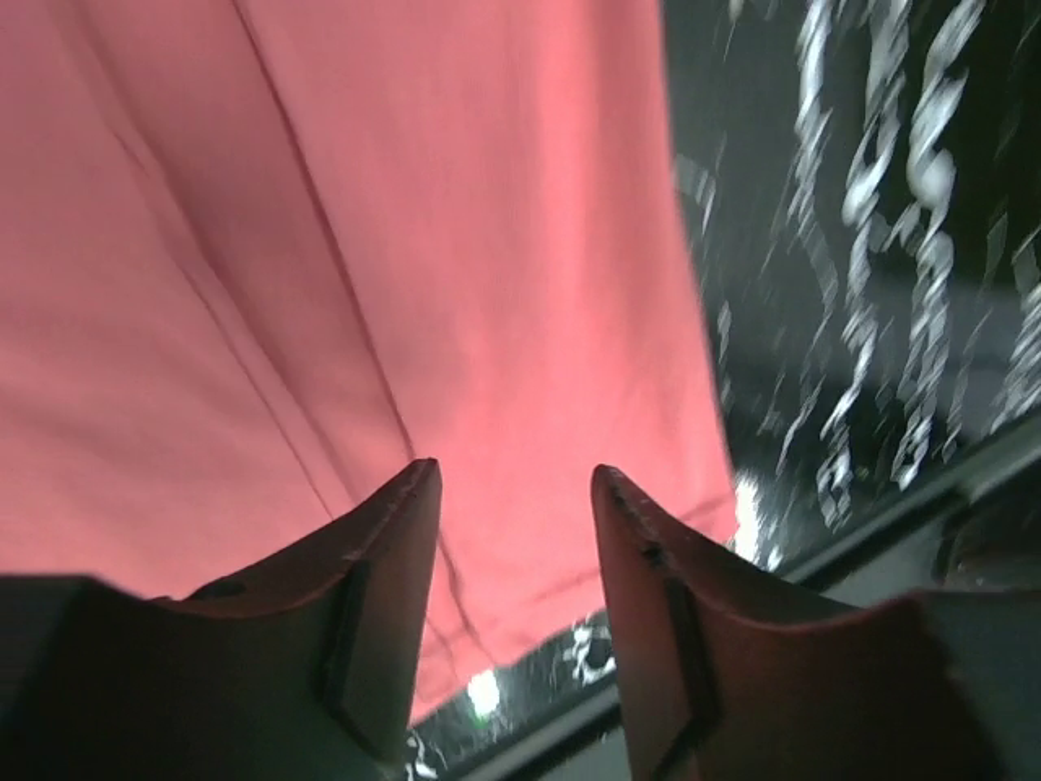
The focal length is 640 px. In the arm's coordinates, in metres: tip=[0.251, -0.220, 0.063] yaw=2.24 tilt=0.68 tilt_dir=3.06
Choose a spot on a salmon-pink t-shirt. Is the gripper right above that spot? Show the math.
Salmon-pink t-shirt: pixel (322, 243)
Spot straight below the gripper: (429, 399)
Error right in the picture ≈ -0.026 m
Error up in the picture ≈ 0.049 m
Picture right, in the arm's axes = (cos(yaw), sin(yaw)) = (cos(2.24), sin(2.24)) = (-0.620, 0.784)
Picture up, in the arm's axes = (-sin(yaw), cos(yaw)) = (-0.784, -0.620)
Move = error right · picture right + error up · picture up = -0.026 · (-0.620, 0.784) + 0.049 · (-0.784, -0.620) = (-0.022, -0.051) m
Goal = tip + move = (0.251, -0.220) + (-0.022, -0.051) = (0.229, -0.271) m
Length of the move = √((-0.022)² + (-0.051)²) = 0.056 m
Lined up (within 0.02 m)? 0.056 ≥ 0.02, so no
